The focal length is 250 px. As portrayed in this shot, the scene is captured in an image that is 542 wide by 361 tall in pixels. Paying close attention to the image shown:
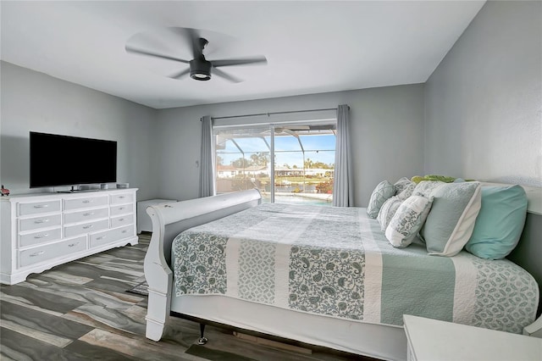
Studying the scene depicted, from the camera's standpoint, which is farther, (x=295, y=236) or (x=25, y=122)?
(x=25, y=122)

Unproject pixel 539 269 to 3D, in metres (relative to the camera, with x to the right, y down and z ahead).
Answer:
(1.35, 0.45, 1.25)

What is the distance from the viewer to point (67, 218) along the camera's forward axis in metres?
3.21

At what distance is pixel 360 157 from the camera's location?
13.6 ft

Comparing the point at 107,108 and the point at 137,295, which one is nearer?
the point at 137,295

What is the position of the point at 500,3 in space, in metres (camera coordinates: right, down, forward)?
(1.64, -1.26, 1.76)

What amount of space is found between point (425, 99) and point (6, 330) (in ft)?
17.3

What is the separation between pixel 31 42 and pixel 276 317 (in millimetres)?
3578

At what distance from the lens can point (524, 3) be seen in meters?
1.51

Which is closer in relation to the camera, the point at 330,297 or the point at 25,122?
the point at 330,297

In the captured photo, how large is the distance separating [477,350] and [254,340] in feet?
4.44

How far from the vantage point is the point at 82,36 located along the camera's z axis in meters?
2.45

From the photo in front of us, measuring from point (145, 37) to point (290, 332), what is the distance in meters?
2.77

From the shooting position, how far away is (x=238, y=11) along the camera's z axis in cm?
208

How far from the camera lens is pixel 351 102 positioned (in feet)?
13.6

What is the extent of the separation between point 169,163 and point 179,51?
3088 mm

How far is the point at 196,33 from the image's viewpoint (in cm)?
236

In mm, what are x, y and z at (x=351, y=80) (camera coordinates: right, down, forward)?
(1195, -1486, 3689)

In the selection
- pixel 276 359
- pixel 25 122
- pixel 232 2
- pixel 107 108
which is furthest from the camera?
pixel 107 108

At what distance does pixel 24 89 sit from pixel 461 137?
5218 mm

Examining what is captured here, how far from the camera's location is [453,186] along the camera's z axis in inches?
59.1

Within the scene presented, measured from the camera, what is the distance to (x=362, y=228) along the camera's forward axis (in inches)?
81.7

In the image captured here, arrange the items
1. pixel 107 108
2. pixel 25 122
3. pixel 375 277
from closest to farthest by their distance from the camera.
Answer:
pixel 375 277 → pixel 25 122 → pixel 107 108
